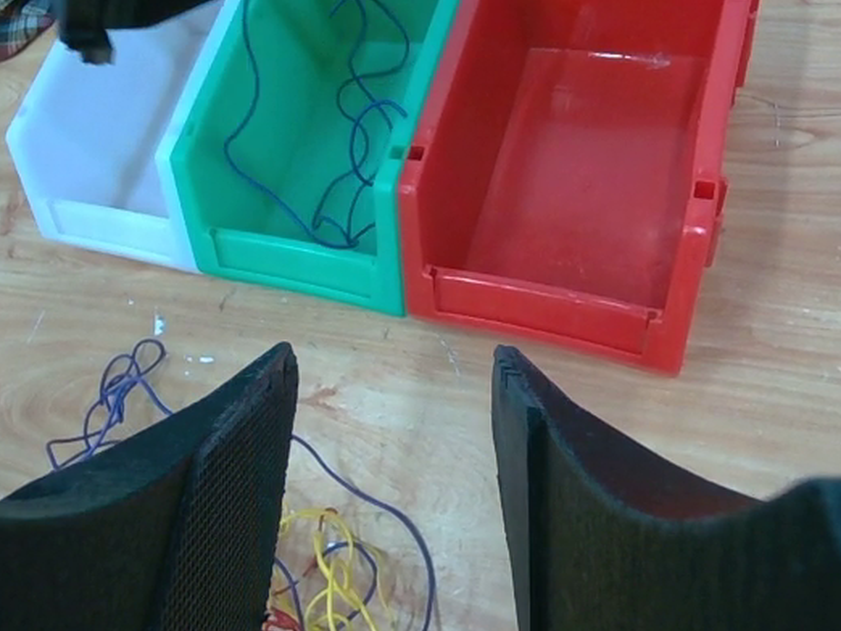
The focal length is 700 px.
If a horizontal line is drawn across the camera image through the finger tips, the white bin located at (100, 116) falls above it.
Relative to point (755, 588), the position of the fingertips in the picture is higher.
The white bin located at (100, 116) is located 13.9 in from the end effector's fingertips.
